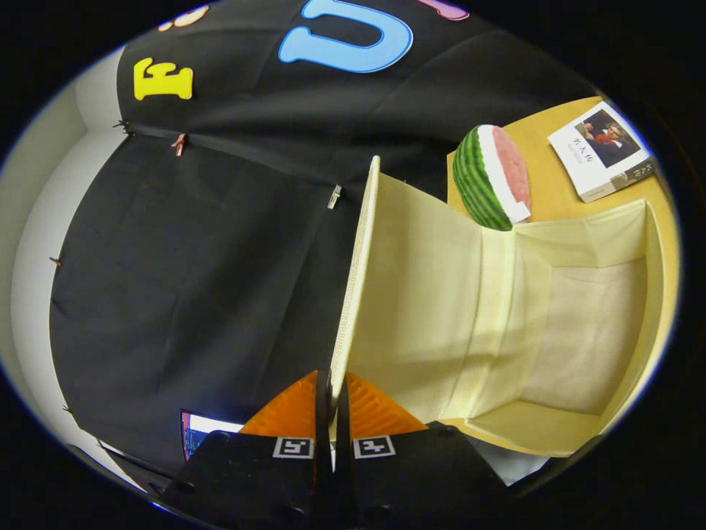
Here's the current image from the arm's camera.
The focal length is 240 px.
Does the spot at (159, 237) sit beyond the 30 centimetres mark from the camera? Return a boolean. True
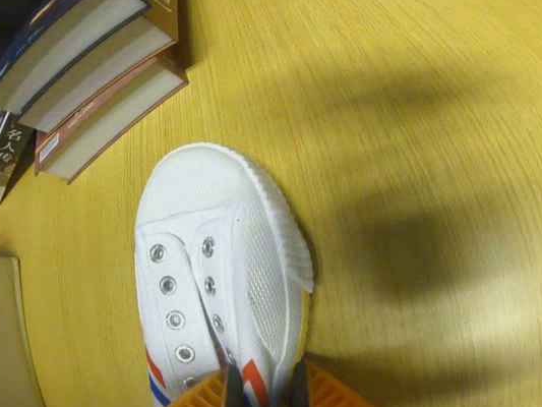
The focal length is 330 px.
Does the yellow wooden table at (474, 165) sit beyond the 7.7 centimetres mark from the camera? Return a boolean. True
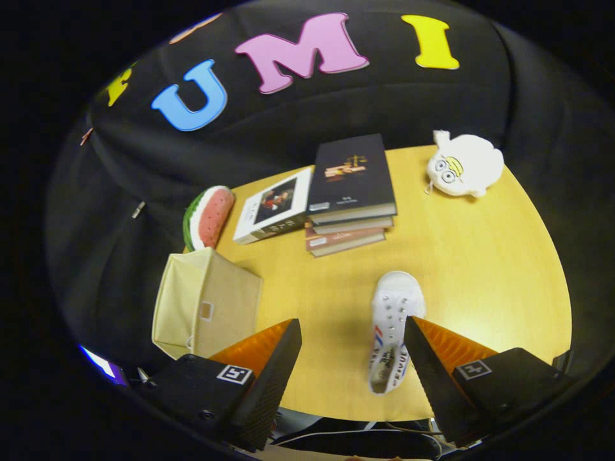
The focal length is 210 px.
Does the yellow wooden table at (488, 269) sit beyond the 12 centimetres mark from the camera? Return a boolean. True
